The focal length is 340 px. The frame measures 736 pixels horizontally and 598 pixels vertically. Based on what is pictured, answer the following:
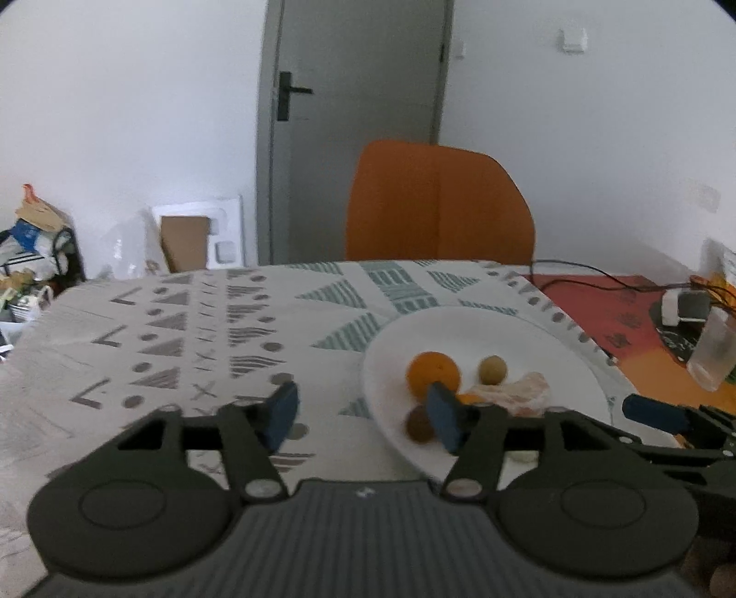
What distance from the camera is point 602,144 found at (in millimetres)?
714

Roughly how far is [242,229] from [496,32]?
1456 millimetres

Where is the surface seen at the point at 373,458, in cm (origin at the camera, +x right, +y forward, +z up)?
(0.5, 21.7, -10.2)

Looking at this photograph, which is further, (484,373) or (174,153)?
(174,153)

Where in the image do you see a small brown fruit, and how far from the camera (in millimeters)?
[419,424], 220 millimeters

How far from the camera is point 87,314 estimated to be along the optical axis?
0.310m

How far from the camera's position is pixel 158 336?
29.6 centimetres

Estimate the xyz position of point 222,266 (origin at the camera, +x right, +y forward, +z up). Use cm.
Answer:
(-70.1, 156.8, 20.4)

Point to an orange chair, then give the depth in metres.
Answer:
(437, 207), 0.749 metres

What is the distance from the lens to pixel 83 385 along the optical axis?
0.223m

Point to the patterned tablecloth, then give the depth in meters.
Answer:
(207, 322), 0.325 meters

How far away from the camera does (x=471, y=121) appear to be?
4.236 ft

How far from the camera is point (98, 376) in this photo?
23.7cm

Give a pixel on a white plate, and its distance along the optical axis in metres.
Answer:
(529,353), 0.296 metres

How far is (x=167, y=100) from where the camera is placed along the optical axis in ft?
3.653

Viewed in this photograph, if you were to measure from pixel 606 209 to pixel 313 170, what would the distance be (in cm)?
123.5

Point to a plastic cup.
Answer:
(713, 349)

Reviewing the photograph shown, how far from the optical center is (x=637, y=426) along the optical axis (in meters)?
0.237

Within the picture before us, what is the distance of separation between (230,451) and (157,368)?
9.49 inches

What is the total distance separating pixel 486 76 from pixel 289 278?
1312 mm

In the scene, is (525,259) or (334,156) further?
(334,156)

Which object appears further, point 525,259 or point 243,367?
point 525,259
